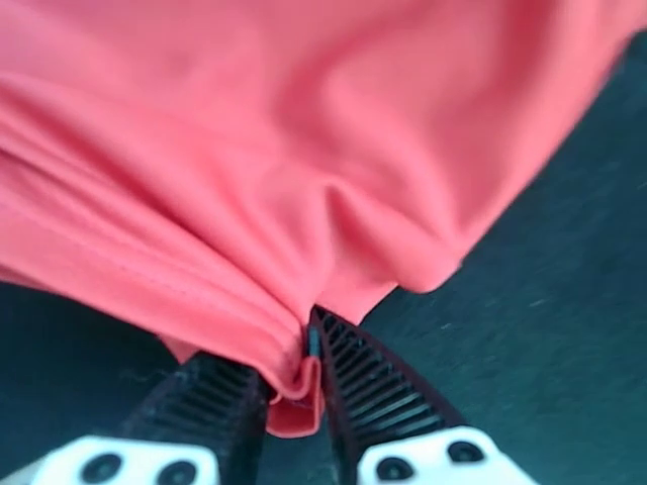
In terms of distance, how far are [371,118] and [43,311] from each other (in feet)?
0.425

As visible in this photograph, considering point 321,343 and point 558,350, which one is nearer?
point 321,343

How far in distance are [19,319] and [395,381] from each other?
5.43 inches

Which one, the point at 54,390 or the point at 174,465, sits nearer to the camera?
the point at 174,465

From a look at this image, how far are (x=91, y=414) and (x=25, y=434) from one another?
0.098 ft

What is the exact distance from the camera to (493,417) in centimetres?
18.2

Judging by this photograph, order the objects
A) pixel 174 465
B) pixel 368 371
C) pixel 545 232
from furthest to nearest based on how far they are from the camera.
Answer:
pixel 545 232 → pixel 368 371 → pixel 174 465

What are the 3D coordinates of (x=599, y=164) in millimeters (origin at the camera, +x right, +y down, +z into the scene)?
(90, -23, 148)

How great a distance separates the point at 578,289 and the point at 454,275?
0.045 meters

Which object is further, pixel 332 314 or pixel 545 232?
pixel 545 232

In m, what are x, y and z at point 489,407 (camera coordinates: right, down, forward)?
(0.067, 0.067, 0.180)

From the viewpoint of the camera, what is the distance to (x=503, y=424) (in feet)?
0.600

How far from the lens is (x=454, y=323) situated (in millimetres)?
166

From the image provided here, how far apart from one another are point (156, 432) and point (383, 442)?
1.57 inches

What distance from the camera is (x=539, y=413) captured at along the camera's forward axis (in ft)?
0.595

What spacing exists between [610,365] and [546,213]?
0.070 metres

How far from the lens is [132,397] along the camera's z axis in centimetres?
17.1

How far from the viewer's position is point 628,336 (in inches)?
6.74

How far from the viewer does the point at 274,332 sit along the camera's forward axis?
117 millimetres

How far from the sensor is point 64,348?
0.166m

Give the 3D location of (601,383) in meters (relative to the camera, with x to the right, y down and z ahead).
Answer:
(0.109, 0.057, 0.178)

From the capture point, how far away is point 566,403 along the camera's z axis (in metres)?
0.180

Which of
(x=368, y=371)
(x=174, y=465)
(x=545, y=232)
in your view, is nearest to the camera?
(x=174, y=465)
